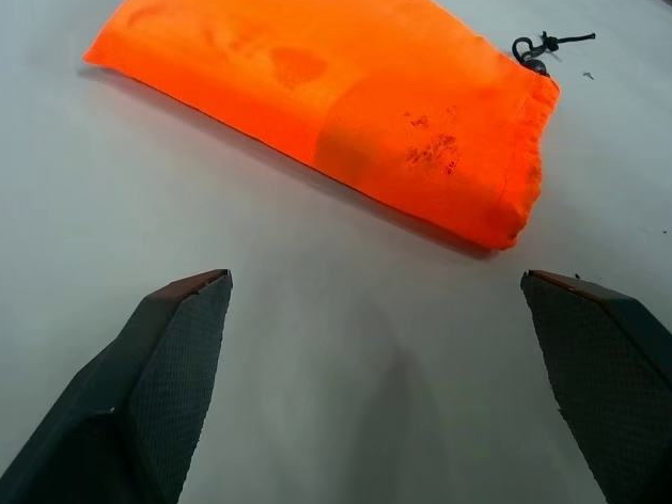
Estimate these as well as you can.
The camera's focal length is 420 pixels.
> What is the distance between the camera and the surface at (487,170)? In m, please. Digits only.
0.152
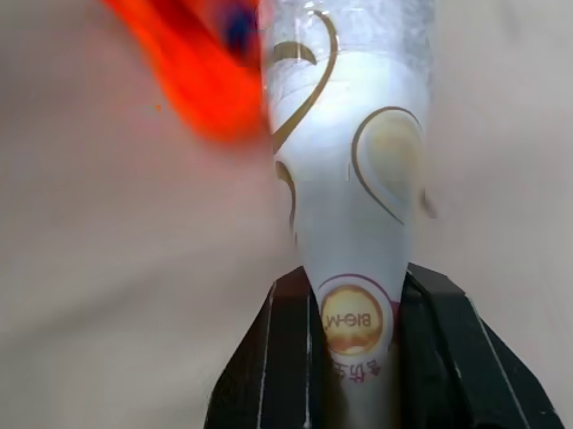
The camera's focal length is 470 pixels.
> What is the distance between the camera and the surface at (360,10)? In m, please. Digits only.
0.083
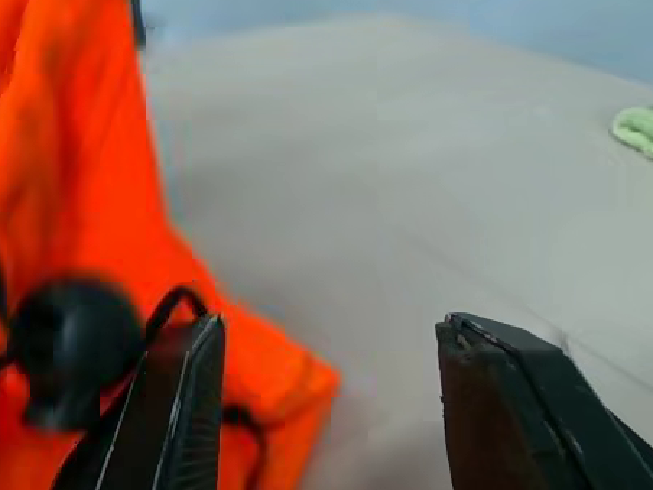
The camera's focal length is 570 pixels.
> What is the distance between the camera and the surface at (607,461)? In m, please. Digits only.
0.063
